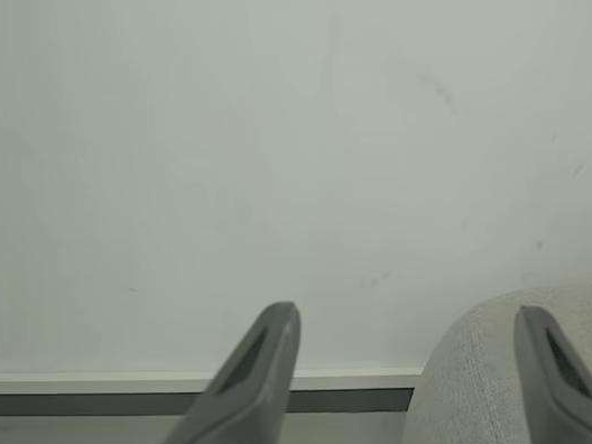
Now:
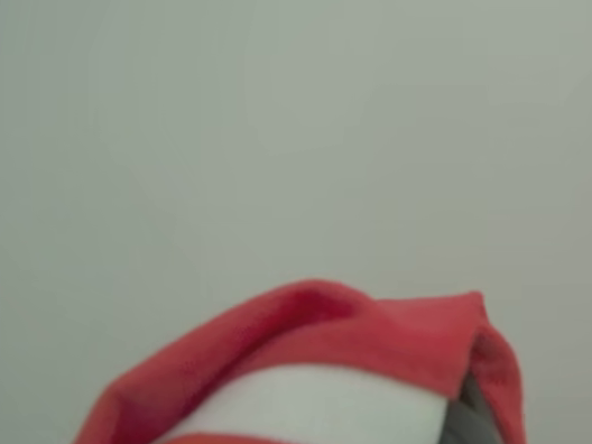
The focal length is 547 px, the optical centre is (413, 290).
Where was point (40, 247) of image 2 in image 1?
out of view
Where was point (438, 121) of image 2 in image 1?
out of view
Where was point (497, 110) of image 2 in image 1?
out of view
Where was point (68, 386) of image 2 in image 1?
[286, 68]
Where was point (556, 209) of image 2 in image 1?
out of view
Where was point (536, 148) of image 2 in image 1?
out of view
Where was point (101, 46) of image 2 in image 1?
out of view
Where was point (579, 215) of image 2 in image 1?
out of view
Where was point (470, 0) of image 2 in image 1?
out of view
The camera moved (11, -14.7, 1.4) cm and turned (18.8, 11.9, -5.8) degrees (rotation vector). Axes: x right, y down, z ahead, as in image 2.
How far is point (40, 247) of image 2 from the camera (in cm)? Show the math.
Match in image 1: out of view, so can't triangulate
Depth: about 48.9 cm
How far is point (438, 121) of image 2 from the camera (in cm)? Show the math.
Match in image 1: out of view, so can't triangulate
Depth: about 54.1 cm
